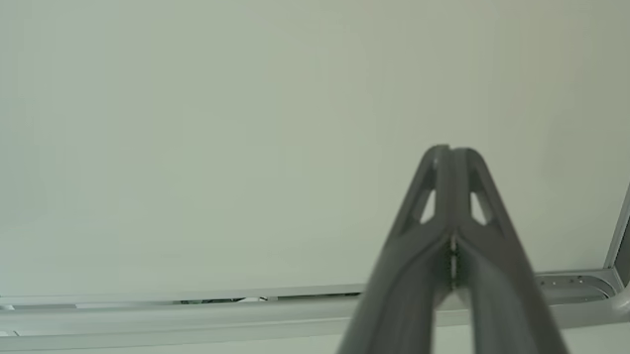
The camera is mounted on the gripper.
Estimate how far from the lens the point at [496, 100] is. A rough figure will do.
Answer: The depth is 0.68 metres.
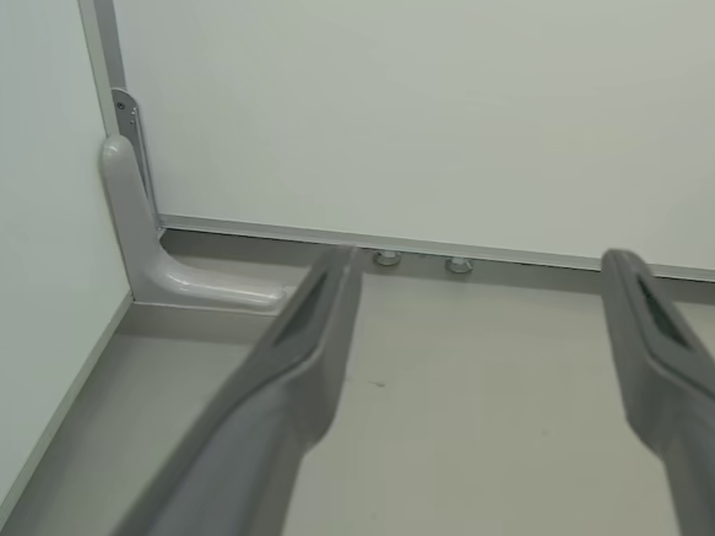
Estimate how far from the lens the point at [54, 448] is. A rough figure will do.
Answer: The depth is 0.62 metres.
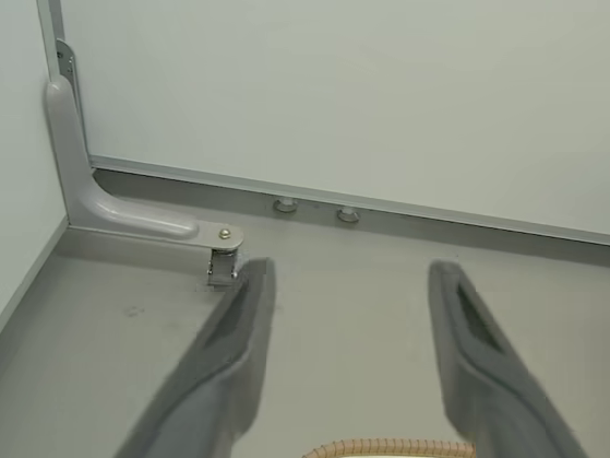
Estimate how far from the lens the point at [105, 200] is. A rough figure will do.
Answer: The depth is 0.64 metres.
